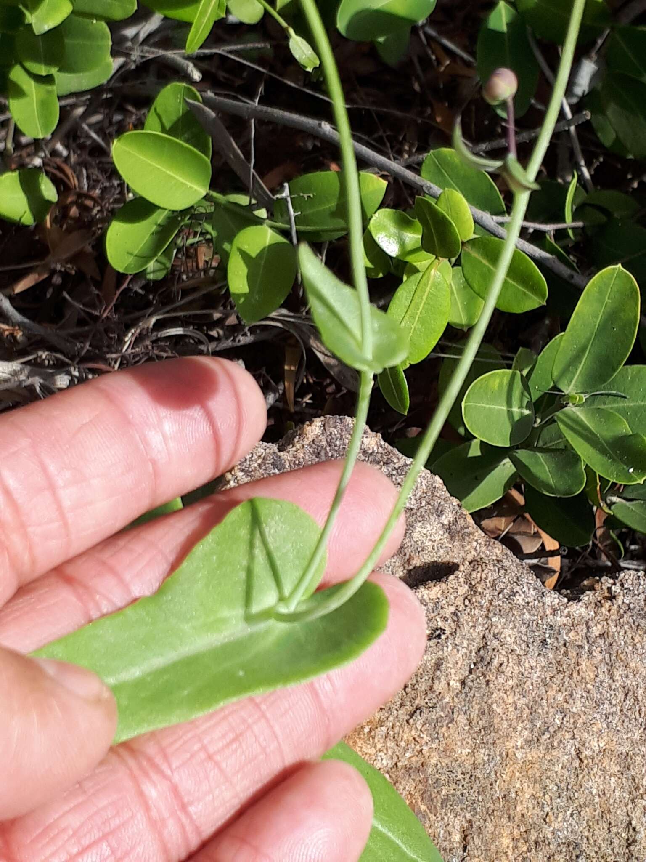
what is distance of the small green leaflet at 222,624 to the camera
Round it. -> 19 cm
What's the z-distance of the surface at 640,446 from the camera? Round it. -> 19 cm
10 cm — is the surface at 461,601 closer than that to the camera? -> no
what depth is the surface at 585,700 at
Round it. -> 20 cm
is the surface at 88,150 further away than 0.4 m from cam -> no
